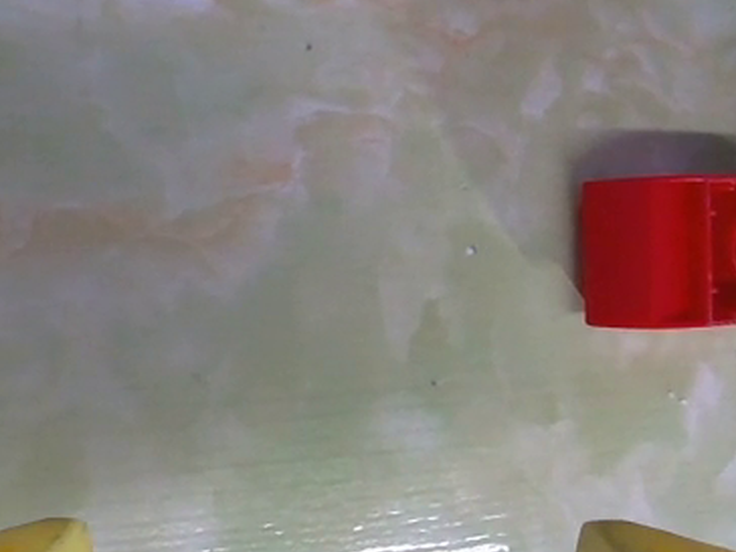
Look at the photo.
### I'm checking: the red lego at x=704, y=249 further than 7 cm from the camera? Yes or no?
yes

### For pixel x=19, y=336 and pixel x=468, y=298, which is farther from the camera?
pixel x=468, y=298

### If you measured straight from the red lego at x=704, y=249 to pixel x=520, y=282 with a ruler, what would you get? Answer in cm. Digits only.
3.8

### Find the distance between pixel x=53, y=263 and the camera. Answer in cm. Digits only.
13.8

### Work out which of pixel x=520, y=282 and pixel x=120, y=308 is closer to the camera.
pixel x=120, y=308

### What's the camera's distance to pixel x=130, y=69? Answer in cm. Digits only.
14.2

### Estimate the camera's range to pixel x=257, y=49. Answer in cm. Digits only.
15.1

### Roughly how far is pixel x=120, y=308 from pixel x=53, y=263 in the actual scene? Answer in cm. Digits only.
1.4

